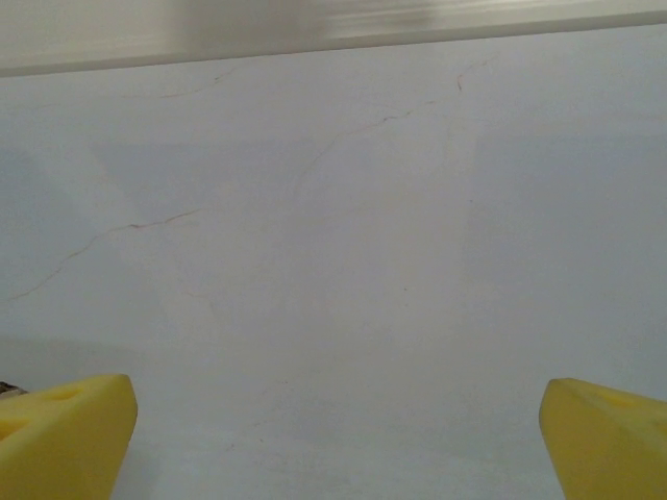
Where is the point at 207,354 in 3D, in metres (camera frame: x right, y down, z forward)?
(-0.059, 0.050, 0.196)

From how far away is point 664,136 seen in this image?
0.795 ft

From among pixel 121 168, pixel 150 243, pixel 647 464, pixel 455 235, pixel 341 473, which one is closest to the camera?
pixel 647 464

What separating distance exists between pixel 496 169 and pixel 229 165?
0.589ft

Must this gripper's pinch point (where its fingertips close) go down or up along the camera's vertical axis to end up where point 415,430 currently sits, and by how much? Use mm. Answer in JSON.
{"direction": "down", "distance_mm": 37}

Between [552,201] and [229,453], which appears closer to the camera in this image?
[229,453]

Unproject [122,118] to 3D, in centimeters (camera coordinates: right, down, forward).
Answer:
(-18.9, -11.9, 36.7)

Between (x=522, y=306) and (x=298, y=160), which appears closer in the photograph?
(x=522, y=306)

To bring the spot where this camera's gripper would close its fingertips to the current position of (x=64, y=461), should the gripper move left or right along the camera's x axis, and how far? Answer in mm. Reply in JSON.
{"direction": "left", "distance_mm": 49}

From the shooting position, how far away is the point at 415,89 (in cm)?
32.0

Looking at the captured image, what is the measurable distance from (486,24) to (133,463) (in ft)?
1.386

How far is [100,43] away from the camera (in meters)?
0.460

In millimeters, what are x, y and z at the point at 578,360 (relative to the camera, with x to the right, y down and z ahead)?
(102, 46, 167)

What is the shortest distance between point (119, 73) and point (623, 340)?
49.5 cm

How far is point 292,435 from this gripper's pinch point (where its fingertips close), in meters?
0.085

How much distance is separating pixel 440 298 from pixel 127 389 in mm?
143

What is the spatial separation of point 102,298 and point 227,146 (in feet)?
0.465

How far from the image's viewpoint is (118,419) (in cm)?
8.8

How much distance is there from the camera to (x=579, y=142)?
251 mm

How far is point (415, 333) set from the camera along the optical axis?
0.186 meters

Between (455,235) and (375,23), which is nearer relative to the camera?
(455,235)

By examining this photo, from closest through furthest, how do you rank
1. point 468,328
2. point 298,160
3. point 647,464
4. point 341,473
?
point 647,464
point 341,473
point 468,328
point 298,160

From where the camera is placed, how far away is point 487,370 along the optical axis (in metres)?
0.170

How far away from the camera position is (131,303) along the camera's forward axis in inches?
8.84

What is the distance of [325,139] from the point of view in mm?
295

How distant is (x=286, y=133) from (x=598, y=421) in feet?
0.903

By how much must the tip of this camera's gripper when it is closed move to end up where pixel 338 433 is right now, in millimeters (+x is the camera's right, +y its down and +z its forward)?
(1, 40, 70)
